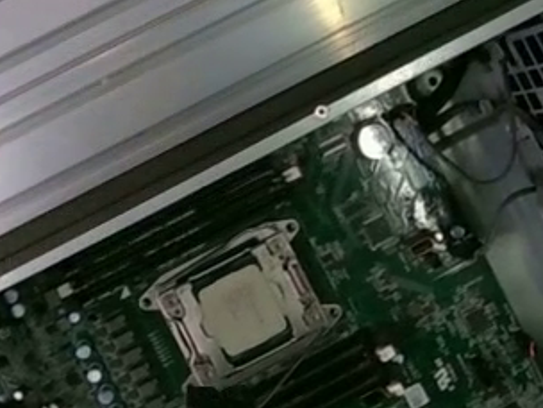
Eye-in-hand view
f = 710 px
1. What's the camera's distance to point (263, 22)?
~438 millimeters
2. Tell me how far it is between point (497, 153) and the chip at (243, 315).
~186 millimeters
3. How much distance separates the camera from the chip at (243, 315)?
~414 millimeters
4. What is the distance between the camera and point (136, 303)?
~411 millimeters
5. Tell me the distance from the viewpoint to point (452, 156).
~453 millimeters
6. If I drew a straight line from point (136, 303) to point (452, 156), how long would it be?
~212 millimeters
